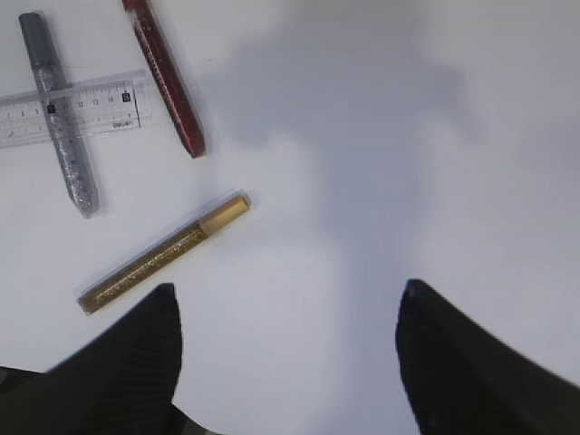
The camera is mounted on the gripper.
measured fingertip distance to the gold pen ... 7 in
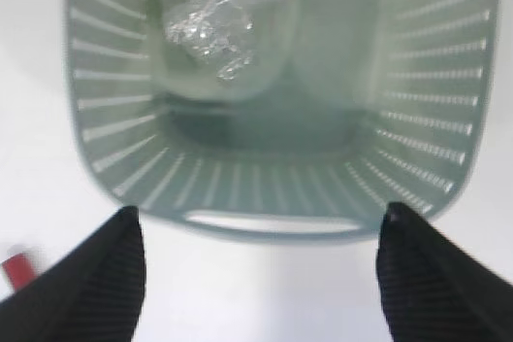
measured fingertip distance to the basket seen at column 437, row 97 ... 5 in
